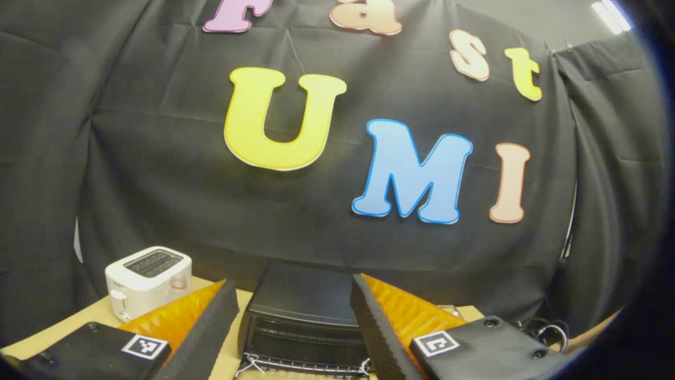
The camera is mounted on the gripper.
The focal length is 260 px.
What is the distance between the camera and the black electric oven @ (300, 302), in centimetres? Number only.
46.0
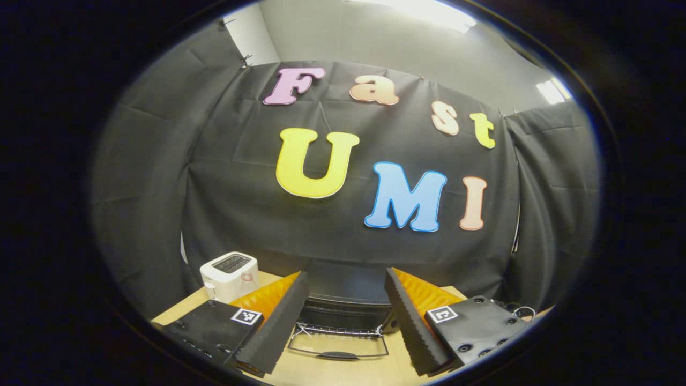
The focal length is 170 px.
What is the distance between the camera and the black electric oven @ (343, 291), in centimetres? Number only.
41.4
